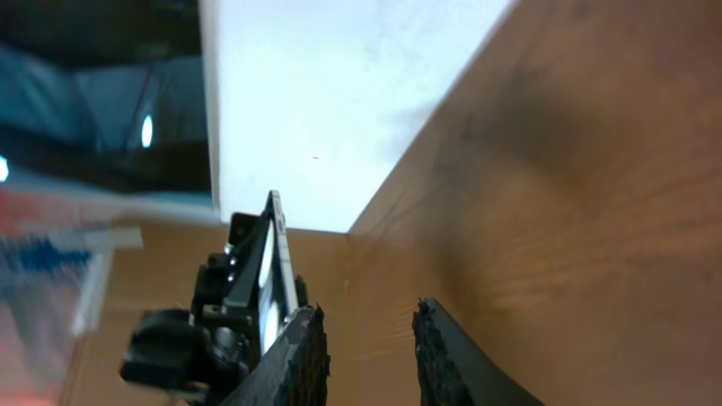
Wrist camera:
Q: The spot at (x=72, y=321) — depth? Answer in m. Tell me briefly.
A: The spot at (x=72, y=321) has a depth from the camera of 0.739 m.
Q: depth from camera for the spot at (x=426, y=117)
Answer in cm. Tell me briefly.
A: In this image, the depth of the spot at (x=426, y=117) is roughly 63.4 cm.
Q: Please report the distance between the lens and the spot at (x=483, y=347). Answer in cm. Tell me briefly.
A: From the lens, the spot at (x=483, y=347) is about 43.5 cm away.
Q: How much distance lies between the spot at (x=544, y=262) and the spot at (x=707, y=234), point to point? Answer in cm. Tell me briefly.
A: The distance of the spot at (x=544, y=262) from the spot at (x=707, y=234) is about 13.8 cm.
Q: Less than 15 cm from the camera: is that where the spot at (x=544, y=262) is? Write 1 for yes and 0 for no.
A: 0
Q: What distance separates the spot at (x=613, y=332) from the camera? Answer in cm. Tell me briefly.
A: The spot at (x=613, y=332) appears at a camera distance of 28.7 cm.
